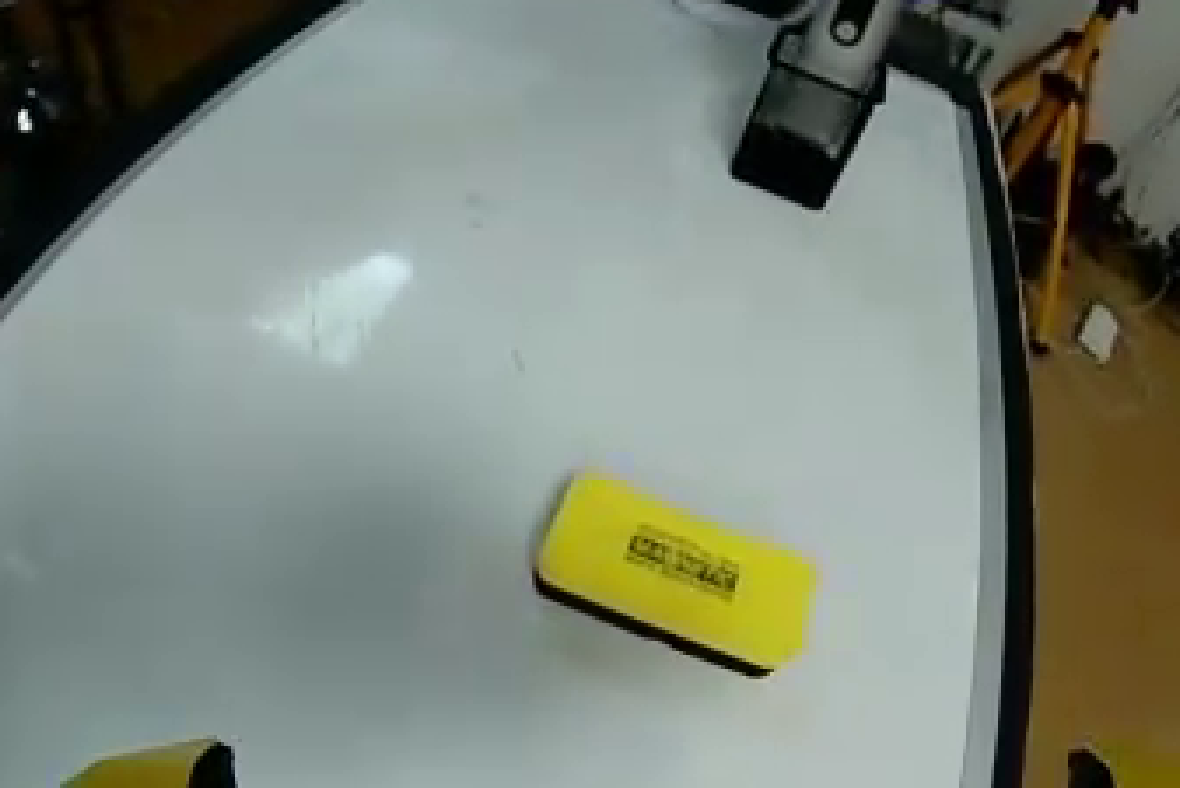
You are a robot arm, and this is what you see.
1. Quick question, how long is the yellow eraser? Give it in centimeters.
10.9 centimeters
2. check: width of the yellow eraser < 2.1 centimeters? True or false?
false
